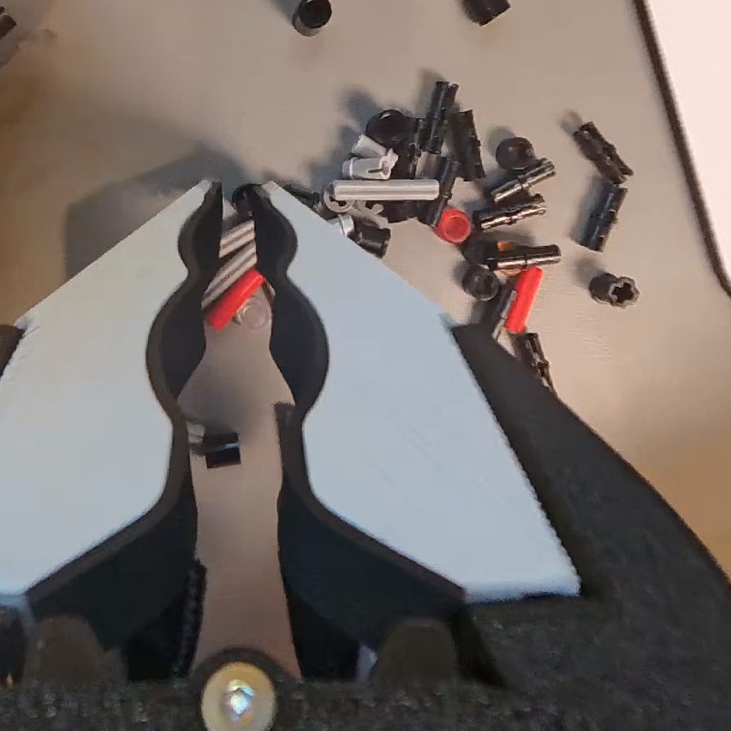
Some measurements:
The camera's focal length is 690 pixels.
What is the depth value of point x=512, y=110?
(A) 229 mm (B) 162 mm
B
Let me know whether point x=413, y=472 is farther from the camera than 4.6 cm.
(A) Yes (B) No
A
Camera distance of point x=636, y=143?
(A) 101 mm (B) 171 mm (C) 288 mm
B
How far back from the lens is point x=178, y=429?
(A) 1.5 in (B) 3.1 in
B
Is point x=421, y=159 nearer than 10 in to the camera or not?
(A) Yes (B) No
A
